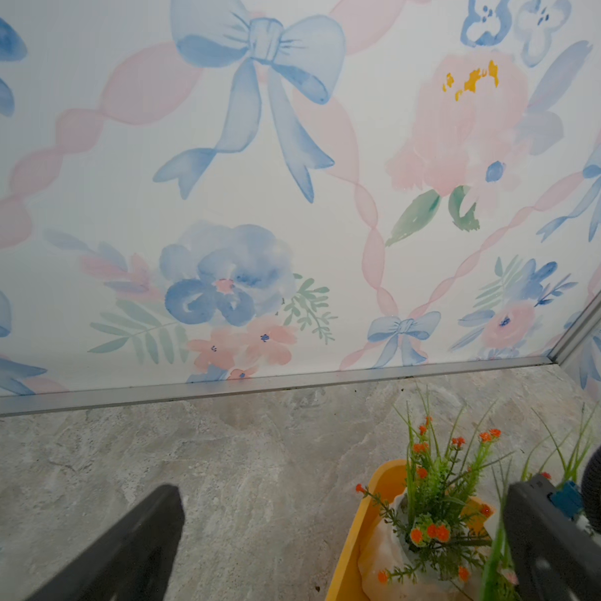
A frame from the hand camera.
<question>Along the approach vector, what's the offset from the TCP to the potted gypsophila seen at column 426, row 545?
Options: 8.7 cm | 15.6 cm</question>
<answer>8.7 cm</answer>
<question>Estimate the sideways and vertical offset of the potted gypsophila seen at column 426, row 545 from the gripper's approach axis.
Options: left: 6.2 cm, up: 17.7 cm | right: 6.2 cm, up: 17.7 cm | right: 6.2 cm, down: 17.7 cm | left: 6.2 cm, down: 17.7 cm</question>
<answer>right: 6.2 cm, down: 17.7 cm</answer>
